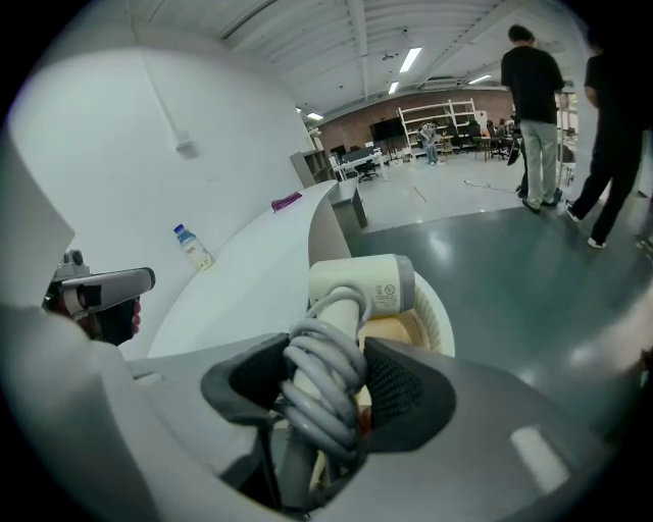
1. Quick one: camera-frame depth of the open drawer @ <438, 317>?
The open drawer @ <438, 317> sits about 17.1 cm away.
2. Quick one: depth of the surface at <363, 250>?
The surface at <363, 250> sits about 155.9 cm away.
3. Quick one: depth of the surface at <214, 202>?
The surface at <214, 202> sits about 66.6 cm away.
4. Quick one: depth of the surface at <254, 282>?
The surface at <254, 282> sits about 29.2 cm away.
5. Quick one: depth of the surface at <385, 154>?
The surface at <385, 154> sits about 475.1 cm away.
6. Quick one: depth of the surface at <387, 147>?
The surface at <387, 147> sits about 456.5 cm away.
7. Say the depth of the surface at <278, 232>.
Looks like 46.6 cm.
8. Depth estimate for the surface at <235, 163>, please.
The depth is 78.6 cm.
